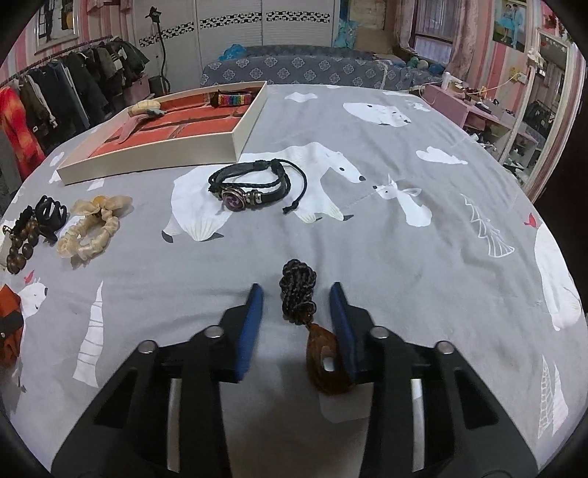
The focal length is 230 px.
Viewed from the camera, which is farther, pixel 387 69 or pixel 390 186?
pixel 387 69

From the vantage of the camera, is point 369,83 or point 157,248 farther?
point 369,83

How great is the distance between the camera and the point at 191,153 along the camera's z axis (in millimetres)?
205

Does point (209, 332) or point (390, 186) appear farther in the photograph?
point (390, 186)

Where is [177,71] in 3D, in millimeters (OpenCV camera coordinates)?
(-1735, -2429, 2409)

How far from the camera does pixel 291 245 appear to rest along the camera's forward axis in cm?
14.9

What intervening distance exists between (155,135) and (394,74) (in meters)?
1.72

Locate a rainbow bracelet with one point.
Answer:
(233, 98)

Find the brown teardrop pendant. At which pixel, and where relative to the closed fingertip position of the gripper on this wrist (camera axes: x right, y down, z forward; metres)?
(325,362), offset (0.015, 0.026, -0.032)

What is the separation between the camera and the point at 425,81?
1.27 metres

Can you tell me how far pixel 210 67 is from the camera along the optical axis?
1104mm

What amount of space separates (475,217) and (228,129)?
305 mm

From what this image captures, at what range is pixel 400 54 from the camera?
86.46 inches

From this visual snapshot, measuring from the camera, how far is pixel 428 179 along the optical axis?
197mm

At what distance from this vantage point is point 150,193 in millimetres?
192

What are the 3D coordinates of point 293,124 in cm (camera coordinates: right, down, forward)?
(0.0, -14.2, 27.0)

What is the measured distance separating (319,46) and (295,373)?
3472mm

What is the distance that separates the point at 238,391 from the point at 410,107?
19.04 inches

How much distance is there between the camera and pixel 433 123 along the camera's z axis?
0.30m
